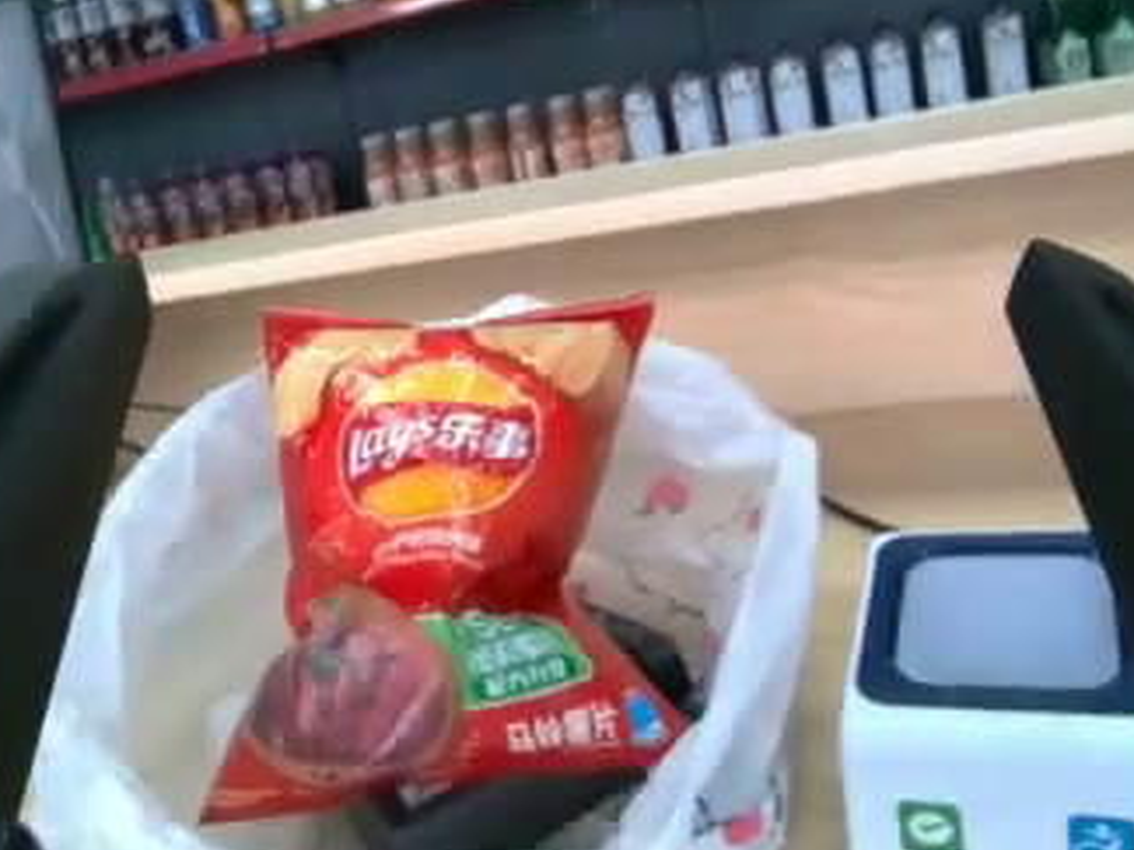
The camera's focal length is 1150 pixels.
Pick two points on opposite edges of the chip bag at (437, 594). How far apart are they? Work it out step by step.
True size ≈ 15.8 cm
Opposite edges: (427, 331), (445, 786)
Size in the image = √((445 − 427)² + (786 − 331)²) = 455 px
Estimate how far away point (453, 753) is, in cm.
35.2
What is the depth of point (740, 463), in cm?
48.2
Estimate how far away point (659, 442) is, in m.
0.507
